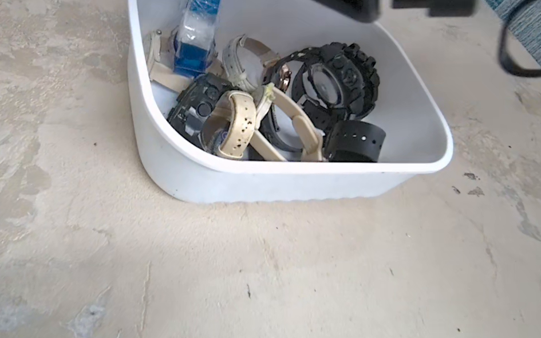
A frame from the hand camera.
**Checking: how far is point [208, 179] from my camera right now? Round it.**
About 21 centimetres from the camera.

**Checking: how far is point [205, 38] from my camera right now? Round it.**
About 23 centimetres from the camera.

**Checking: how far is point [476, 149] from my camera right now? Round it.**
About 46 centimetres from the camera.

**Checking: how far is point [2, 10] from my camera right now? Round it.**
About 25 centimetres from the camera.

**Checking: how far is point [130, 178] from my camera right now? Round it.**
About 24 centimetres from the camera.

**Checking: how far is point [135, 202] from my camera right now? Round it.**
About 23 centimetres from the camera.

